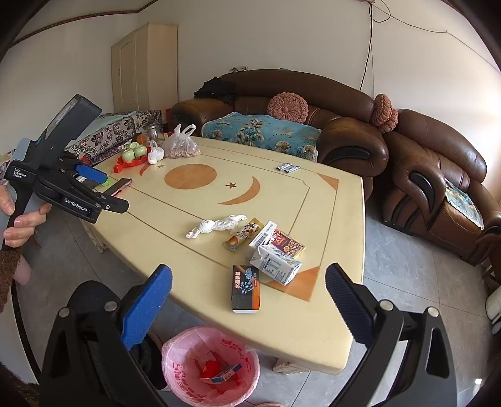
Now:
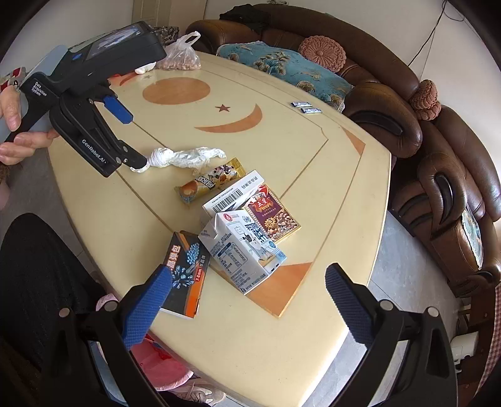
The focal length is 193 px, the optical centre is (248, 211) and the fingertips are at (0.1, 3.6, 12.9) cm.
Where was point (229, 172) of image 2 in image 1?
[253, 226]
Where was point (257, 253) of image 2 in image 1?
[285, 260]
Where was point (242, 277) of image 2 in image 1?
[281, 275]
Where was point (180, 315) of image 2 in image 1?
[250, 311]
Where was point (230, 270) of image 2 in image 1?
[273, 273]
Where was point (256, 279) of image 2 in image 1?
[289, 272]
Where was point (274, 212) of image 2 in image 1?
[287, 242]
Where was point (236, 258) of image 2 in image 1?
[275, 265]
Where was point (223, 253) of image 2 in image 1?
[267, 265]
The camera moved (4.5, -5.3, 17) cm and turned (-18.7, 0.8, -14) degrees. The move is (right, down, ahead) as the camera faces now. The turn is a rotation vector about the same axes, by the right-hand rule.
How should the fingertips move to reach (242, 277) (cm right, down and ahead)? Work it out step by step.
Same point in image 1: (281, 275)
Lens distortion: small
Without the rotation = (281, 275) rotated by (18.7, -0.8, 14) degrees = (268, 216)
Parallax in y = 216 - 277 = -61 px
Pixels from centre = 216 - 211 = 5 px
Depth = (focal length × move down - pixels from centre × move ahead) / parallax = (193 × (-5.3) - 5 × 17) / (-61) = (-1022.9 - 85) / (-61) = -1107.9 / (-61) = 18.2 cm
Right of the camera ≈ -0.5 cm
Down from the camera ≈ 6.5 cm
Offset = (right, down, depth) - fingertips = (-0.5, 6.5, 18.2) - (0.1, 3.6, 12.9) = (-0.6, 2.9, 5.3) cm
Would closing now pinch that exact spot? no
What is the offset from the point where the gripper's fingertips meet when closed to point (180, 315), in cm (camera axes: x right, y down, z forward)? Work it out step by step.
Same point in image 1: (250, 311)
Lens distortion: large, but it has little effect on this depth
Without the rotation = (250, 311) rotated by (18.7, -0.8, 14) degrees = (233, 239)
Parallax in y = 239 - 315 = -76 px
Pixels from centre = 239 - 211 = 28 px
Depth = (focal length × move down - pixels from centre × move ahead) / parallax = (193 × (-5.3) - 28 × 17) / (-76) = (-1022.9 - 476) / (-76) = -1498.9 / (-76) = 19.7 cm
Right of the camera ≈ -8.1 cm
Down from the camera ≈ 12.5 cm
Offset = (right, down, depth) - fingertips = (-8.1, 12.5, 19.7) - (0.1, 3.6, 12.9) = (-8.2, 8.9, 6.8) cm
Would closing now pinch that exact spot? no
